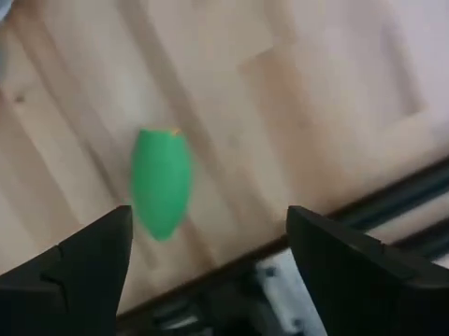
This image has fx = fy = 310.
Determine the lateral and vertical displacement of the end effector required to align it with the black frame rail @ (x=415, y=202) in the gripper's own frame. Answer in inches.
6.8 in to the right, 2.3 in down
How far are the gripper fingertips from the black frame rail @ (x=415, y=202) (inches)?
about 8.7 in
